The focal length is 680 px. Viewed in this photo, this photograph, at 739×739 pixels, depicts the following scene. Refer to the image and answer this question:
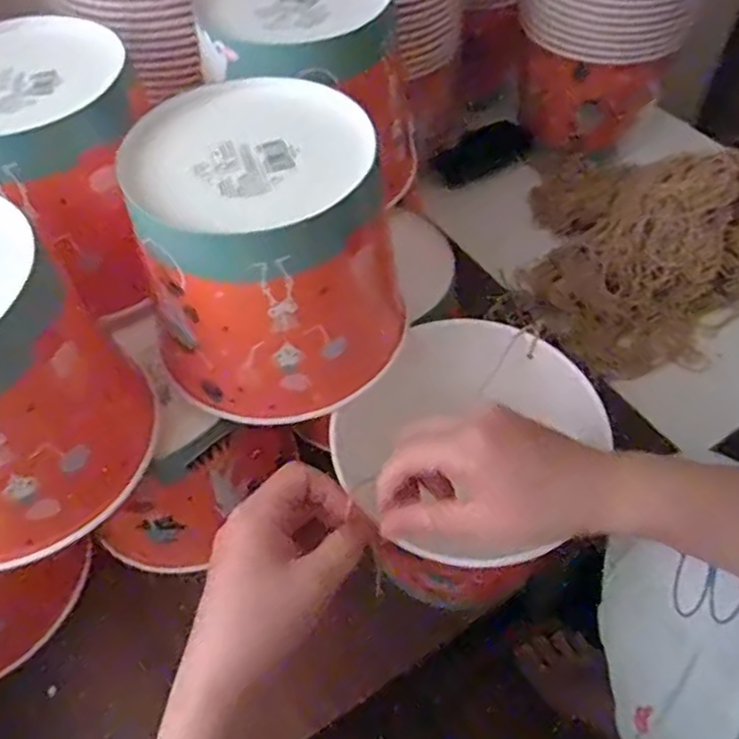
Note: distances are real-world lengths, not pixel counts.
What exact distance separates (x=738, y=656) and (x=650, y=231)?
1.241ft

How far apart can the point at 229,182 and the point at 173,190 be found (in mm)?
28

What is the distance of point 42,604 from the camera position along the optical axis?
456 millimetres

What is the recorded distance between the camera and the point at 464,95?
2.396ft

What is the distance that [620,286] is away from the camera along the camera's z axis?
609mm

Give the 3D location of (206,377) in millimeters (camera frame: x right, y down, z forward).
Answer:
(-95, 4, 393)

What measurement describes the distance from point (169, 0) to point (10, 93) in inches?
5.67

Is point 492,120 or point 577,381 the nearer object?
point 577,381

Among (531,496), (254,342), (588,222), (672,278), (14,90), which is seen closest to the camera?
(531,496)

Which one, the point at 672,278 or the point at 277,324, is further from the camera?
the point at 672,278

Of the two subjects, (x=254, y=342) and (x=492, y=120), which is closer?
(x=254, y=342)

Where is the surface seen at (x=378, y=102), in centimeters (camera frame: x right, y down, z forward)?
(0.6, -18.4, 46.6)

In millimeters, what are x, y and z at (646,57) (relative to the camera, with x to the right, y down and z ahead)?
(289, -325, 703)

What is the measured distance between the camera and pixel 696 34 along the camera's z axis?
0.67 metres

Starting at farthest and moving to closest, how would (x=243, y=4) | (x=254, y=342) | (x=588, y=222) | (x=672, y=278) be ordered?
(x=588, y=222), (x=672, y=278), (x=243, y=4), (x=254, y=342)

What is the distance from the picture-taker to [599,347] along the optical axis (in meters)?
0.60

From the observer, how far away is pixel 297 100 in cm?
37.5

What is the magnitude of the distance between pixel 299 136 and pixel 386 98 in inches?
5.20

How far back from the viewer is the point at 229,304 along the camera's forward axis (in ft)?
1.11

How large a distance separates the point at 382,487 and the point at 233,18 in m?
0.33

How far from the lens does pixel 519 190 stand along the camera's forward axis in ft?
2.44

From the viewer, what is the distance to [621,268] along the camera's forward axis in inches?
24.09

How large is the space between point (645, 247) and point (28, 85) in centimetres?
50.3
